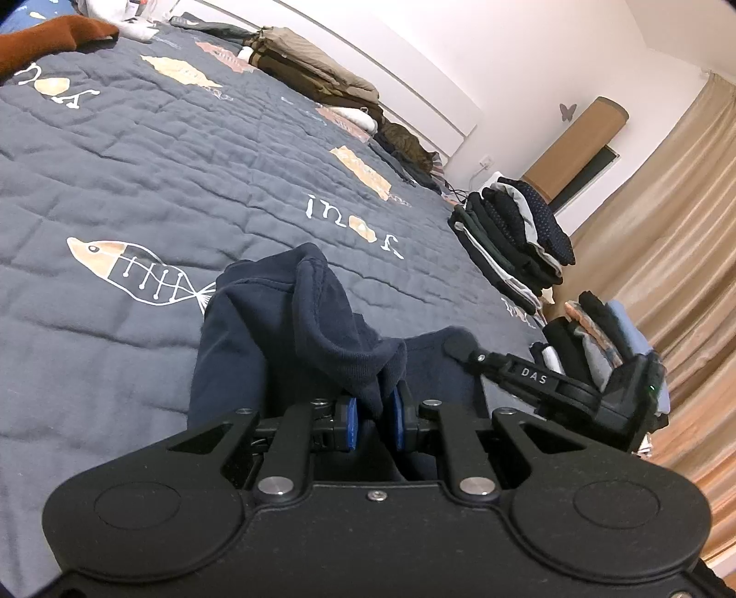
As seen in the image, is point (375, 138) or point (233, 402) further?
point (375, 138)

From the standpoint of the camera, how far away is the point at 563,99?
1.75m

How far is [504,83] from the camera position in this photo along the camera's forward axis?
5.308ft

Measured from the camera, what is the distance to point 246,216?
0.35m

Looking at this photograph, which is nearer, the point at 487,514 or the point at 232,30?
the point at 487,514

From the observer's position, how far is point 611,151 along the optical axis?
1622 mm

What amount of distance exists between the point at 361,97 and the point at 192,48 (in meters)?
0.78

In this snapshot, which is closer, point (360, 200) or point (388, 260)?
point (388, 260)

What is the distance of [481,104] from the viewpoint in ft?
5.57

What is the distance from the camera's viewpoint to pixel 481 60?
1.50 meters

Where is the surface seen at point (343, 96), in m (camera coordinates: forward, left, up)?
(1.255, 0.141, 0.868)

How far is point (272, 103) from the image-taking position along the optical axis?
78.4cm

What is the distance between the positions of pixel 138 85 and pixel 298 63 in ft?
2.98

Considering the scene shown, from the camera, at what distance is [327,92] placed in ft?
3.88

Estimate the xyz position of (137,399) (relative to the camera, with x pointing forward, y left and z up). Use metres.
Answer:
(0.150, 0.132, -0.053)

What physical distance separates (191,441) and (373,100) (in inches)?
63.55

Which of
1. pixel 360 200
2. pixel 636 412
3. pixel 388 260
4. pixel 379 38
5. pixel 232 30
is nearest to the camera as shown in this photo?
pixel 636 412

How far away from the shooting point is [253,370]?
15.9cm

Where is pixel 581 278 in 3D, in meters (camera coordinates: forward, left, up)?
(1.585, -1.078, 0.128)

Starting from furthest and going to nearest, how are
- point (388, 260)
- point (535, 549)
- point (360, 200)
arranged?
point (360, 200) > point (388, 260) > point (535, 549)

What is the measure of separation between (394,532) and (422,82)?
1895mm

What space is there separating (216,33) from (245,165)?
119.4cm

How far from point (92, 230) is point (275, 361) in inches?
7.45
